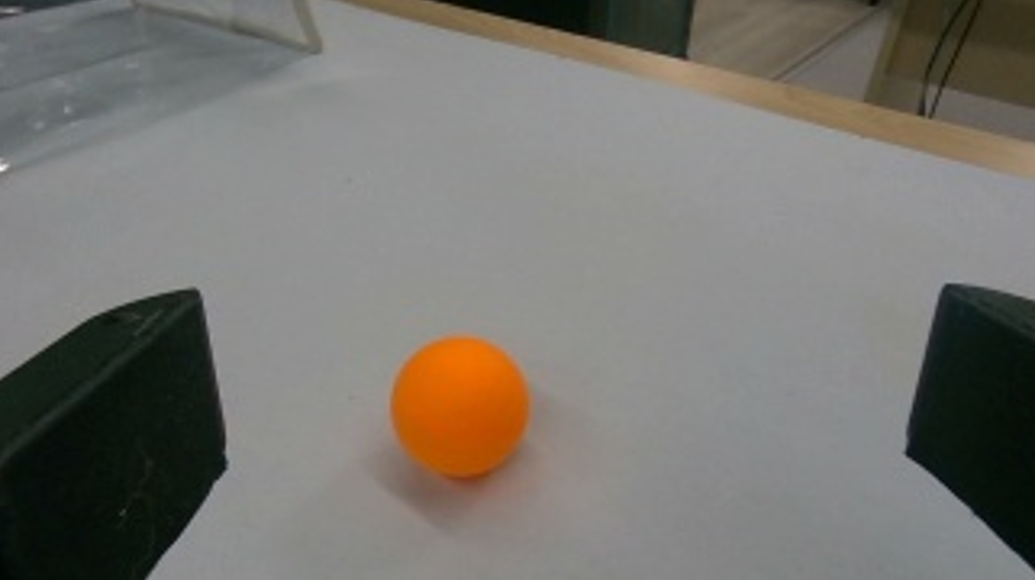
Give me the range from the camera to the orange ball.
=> 19.1 centimeters
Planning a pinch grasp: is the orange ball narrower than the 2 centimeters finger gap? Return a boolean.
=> false
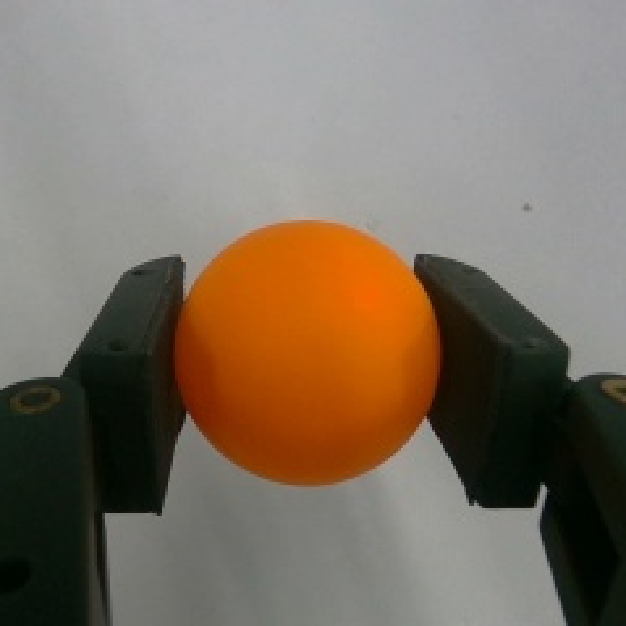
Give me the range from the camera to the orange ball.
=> 8.4 centimeters
